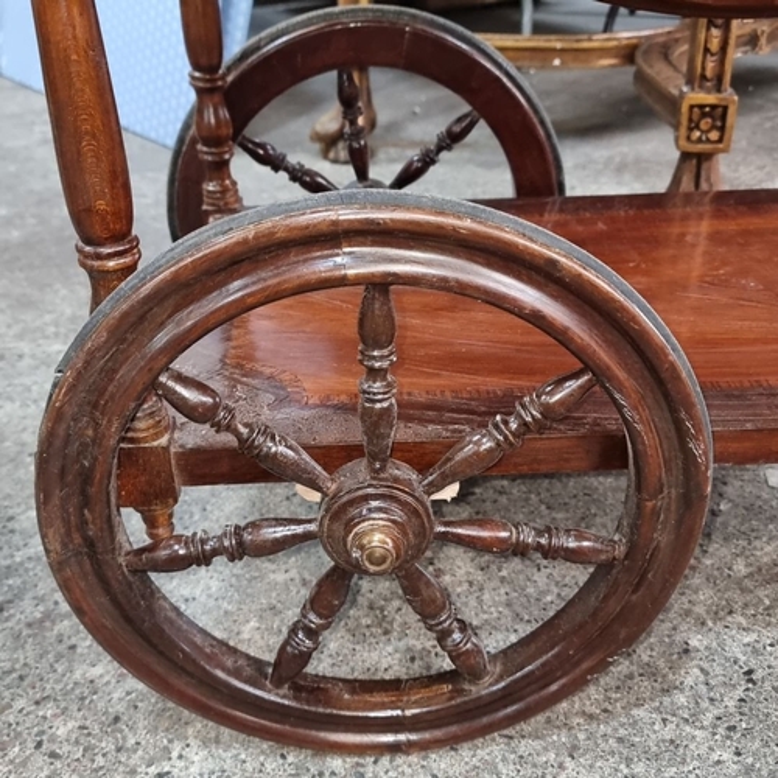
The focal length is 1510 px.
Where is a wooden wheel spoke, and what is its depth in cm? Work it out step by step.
Pixel: (223, 545)
Endpoints: (125, 562), (318, 528)
Apparent size = sqrt((318 - 125)**2 + (562 - 528)**2) = 196 px
True size ~ 10.3 cm
Distance from the camera = focal length * true size / apparent size = 1510 * 10.3 / 196 = 79.4 cm
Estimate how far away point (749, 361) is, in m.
0.88
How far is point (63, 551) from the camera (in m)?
0.77
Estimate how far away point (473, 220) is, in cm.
70.3
